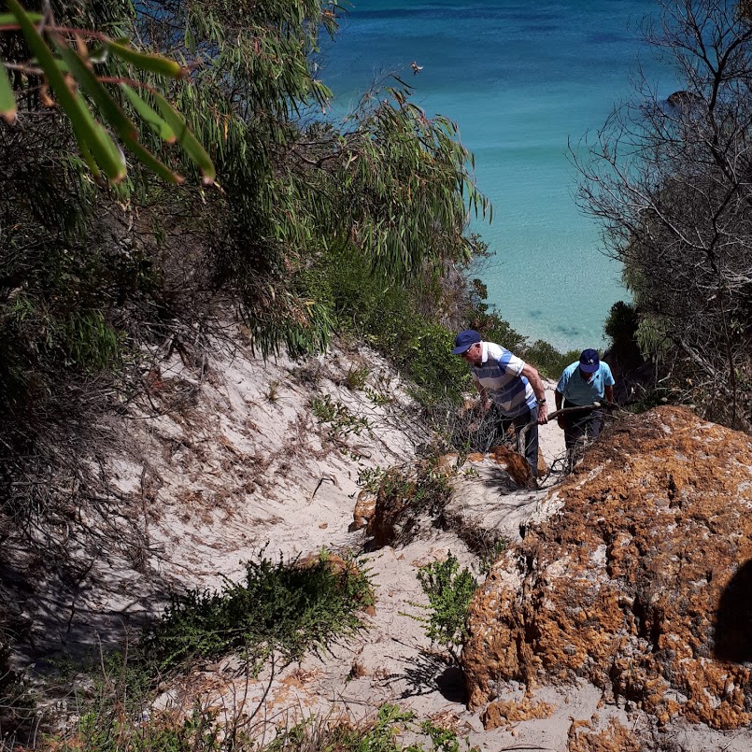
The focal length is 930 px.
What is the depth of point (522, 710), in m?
3.986
